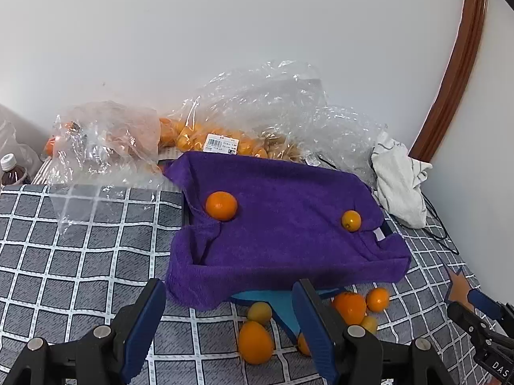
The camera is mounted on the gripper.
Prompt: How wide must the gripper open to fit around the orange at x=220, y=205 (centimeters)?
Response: It measures about 4.0 centimeters.

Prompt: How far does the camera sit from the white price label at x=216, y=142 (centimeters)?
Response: 41.7 centimeters, roughly.

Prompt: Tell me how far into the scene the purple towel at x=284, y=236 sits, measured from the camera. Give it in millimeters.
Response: 324 millimeters, roughly.

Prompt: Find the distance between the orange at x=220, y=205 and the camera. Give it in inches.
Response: Close to 11.9 inches.

